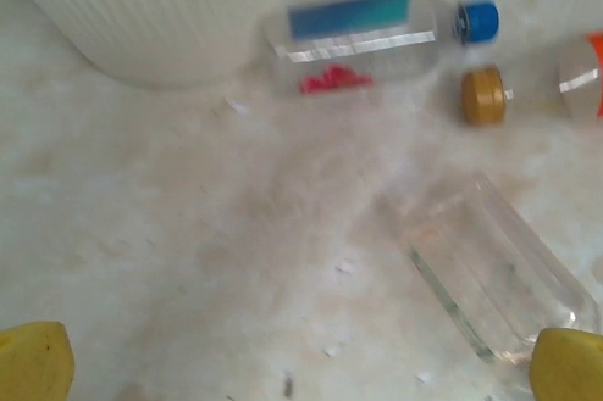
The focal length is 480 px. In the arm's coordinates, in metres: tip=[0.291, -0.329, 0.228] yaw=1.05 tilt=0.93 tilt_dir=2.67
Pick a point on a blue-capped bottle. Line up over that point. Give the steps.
Blue-capped bottle: at (387, 35)
Spot straight below the gripper: (324, 396)
Gap right in the image ≈ 0.048 m
Gap up in the image ≈ 0.219 m
Image right, in the arm's axes = (cos(yaw), sin(yaw)) = (cos(1.05), sin(1.05)) = (0.498, 0.867)
Image up, in the arm's axes = (-sin(yaw), cos(yaw)) = (-0.867, 0.498)
Move = gap right · image right + gap up · image up = 0.048 · (0.498, 0.867) + 0.219 · (-0.867, 0.498) = (-0.166, 0.151) m
Goal = tip + move = (0.291, -0.329) + (-0.166, 0.151) = (0.125, -0.178) m
Distance to move = √((-0.166)² + 0.151²) = 0.224 m
Lined up before moving (within 0.02 m)? 0.224 ≥ 0.02, so no
